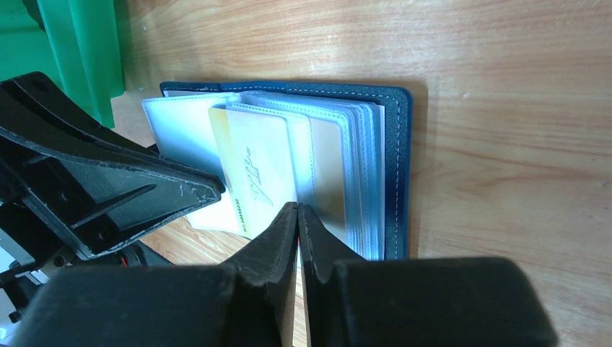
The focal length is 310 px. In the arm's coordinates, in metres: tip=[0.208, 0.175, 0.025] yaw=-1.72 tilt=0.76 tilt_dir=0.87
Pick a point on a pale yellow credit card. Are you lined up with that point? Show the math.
Pale yellow credit card: pixel (251, 139)
Spot straight below the gripper: (313, 193)
Gap right in the picture: about -0.028 m
Gap up in the picture: about 0.028 m
Picture right, in the arm's axes = (cos(yaw), sin(yaw)) = (cos(-1.72), sin(-1.72)) = (-0.149, -0.989)
Picture up, in the arm's axes = (-sin(yaw), cos(yaw)) = (0.989, -0.149)
Move = gap right * picture right + gap up * picture up = -0.028 * (-0.149, -0.989) + 0.028 * (0.989, -0.149) = (0.032, 0.024) m
Target = tip + move = (0.208, 0.175) + (0.032, 0.024) = (0.240, 0.199) m
Length of the move = sqrt(0.032^2 + 0.024^2) = 0.040 m
Lined up (within 0.02 m)? 0.040 >= 0.02, so no
